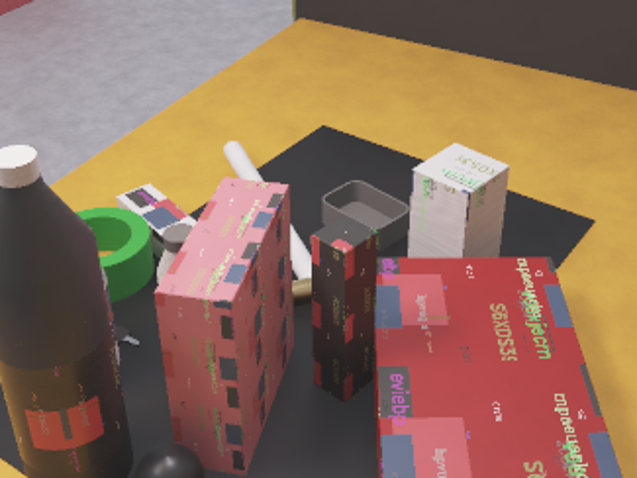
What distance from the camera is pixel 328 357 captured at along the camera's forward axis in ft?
2.790

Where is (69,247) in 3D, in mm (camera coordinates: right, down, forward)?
(-174, 6, 655)

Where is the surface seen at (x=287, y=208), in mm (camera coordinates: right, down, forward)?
(-27, -27, 823)

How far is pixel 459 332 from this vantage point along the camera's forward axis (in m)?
0.866

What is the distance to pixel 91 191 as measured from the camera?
1172 millimetres

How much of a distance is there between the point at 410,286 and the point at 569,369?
0.180 metres

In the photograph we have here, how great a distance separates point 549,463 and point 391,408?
139mm

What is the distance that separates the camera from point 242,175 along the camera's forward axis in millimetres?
1156

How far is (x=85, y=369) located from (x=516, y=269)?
0.453m

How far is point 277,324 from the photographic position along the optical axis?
2.773ft

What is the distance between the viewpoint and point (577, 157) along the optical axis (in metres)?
1.226

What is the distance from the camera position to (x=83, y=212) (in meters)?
1.043

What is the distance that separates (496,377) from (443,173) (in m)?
0.237

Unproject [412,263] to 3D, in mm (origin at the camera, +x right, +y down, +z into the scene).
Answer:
(99, 26, 953)

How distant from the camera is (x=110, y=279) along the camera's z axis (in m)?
0.974

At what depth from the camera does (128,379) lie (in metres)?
0.898
